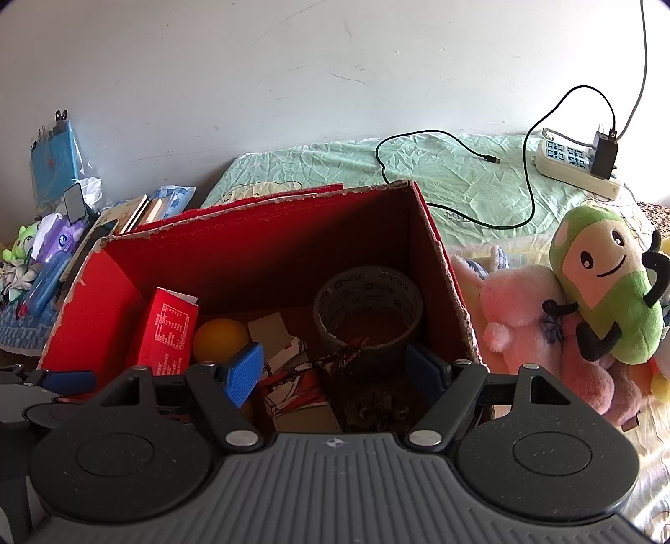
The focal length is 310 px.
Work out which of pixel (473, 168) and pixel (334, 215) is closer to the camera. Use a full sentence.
Of pixel (473, 168) and pixel (334, 215), nearest the camera position is pixel (334, 215).
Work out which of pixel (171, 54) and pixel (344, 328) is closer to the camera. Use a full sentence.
Of pixel (171, 54) and pixel (344, 328), nearest the camera position is pixel (344, 328).
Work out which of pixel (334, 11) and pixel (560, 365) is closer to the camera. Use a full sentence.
Of pixel (334, 11) and pixel (560, 365), nearest the camera position is pixel (560, 365).
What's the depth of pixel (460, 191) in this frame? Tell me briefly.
The picture puts pixel (460, 191) at a depth of 40.6cm.
